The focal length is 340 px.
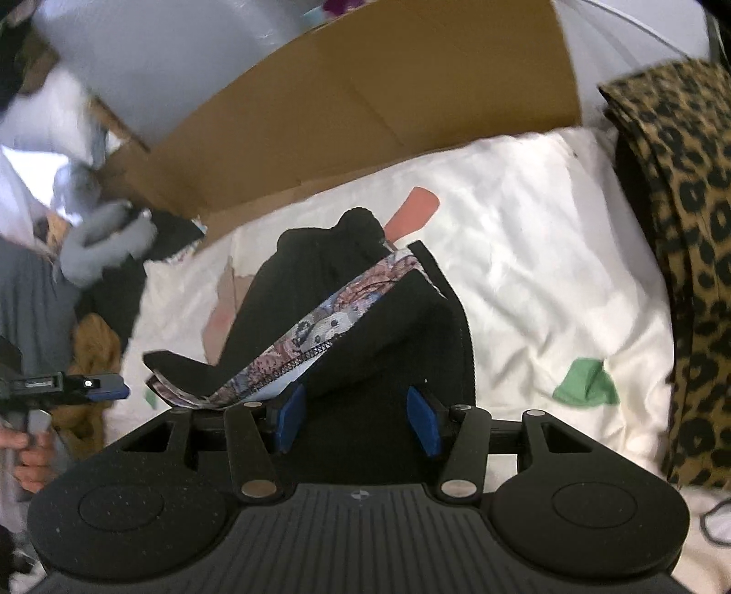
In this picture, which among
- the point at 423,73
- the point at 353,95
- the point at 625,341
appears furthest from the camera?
the point at 353,95

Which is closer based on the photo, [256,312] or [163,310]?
[256,312]

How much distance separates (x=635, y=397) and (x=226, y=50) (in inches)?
25.16

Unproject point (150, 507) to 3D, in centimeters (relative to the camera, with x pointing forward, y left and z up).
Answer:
(4.2, 3.5, -3.3)

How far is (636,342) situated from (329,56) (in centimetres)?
40.2

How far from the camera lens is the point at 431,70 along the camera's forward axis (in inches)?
11.16

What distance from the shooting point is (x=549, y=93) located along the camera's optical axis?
0.852 feet

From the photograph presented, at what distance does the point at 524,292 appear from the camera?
0.742 feet

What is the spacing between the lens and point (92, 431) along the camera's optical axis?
0.458m

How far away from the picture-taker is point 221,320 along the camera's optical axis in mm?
414

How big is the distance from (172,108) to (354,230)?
54.3 centimetres

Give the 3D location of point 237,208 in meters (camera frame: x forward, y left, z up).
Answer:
(0.652, 0.252, 0.215)

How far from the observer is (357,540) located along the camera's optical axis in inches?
1.67

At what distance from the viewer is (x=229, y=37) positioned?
366 mm

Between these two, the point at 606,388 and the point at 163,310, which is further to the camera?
the point at 163,310

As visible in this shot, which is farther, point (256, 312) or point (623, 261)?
point (256, 312)

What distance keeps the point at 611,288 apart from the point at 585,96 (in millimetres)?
238

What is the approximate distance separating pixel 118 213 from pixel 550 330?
37.02 inches

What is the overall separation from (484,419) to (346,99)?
0.415 meters

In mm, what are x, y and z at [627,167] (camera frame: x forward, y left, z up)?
(190, -215, 116)

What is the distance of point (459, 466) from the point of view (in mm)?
60

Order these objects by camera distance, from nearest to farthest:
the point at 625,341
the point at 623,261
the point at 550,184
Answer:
the point at 625,341
the point at 623,261
the point at 550,184

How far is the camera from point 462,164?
1.065 ft
